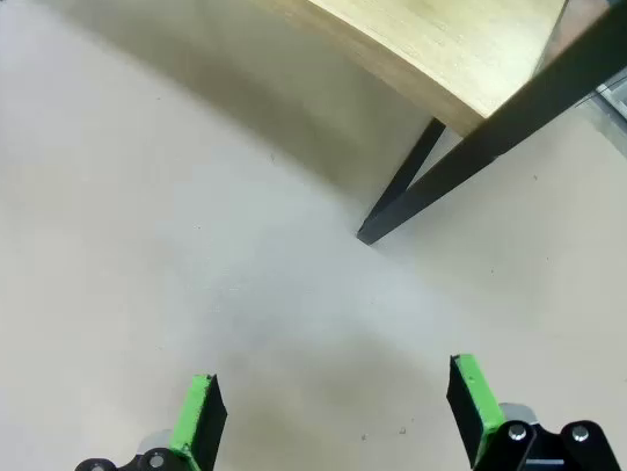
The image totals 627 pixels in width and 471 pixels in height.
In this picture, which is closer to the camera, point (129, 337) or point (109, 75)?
point (129, 337)

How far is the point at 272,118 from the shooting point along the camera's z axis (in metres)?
0.27

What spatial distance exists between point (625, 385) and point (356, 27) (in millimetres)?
351

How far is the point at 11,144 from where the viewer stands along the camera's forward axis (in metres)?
0.25

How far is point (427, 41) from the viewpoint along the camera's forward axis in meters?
0.11

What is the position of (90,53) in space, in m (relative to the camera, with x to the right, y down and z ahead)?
(-0.170, -0.139, 0.266)

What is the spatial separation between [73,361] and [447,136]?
297 millimetres

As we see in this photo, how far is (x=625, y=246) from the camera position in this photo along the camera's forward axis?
11.31 inches

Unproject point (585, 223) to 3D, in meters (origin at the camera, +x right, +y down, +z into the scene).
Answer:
(0.218, -0.011, 0.285)

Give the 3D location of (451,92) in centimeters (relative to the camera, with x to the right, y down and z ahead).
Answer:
(3.7, -3.9, 10.4)

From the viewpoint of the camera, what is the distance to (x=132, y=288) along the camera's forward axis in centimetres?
24.1

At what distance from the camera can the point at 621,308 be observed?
0.909 ft

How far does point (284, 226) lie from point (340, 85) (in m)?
0.11

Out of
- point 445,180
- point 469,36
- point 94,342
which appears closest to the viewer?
point 469,36

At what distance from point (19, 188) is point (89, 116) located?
2.86 inches

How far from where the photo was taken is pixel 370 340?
0.25 meters

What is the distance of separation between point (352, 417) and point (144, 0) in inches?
13.49

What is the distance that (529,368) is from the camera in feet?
0.85

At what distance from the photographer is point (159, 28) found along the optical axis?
0.28 meters

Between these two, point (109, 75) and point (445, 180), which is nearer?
point (445, 180)

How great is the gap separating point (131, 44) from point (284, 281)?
0.21 meters

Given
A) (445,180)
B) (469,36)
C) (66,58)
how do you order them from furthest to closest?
(66,58) → (445,180) → (469,36)
